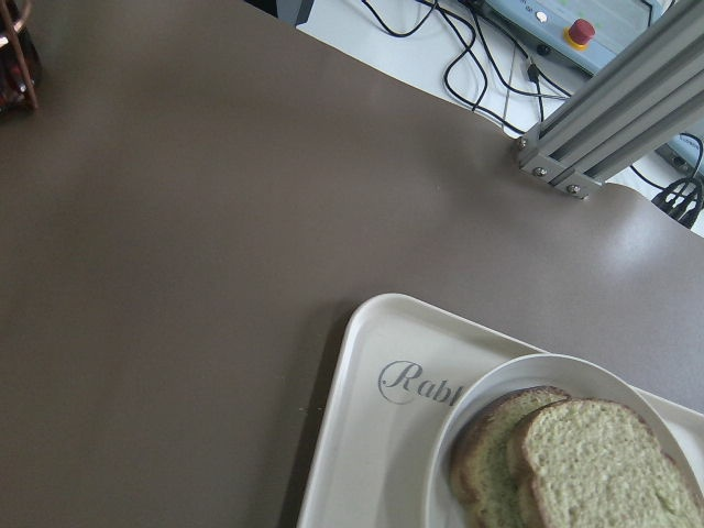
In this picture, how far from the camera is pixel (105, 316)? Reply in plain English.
Pixel (105, 316) sits 25.9 cm from the camera.
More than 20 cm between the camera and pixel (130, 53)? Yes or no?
Yes.
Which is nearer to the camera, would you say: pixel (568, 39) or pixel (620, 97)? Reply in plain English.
Between pixel (568, 39) and pixel (620, 97), the lens is nearest to pixel (620, 97).
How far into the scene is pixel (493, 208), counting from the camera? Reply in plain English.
Measured from the camera, pixel (493, 208) is 38.1 cm away.
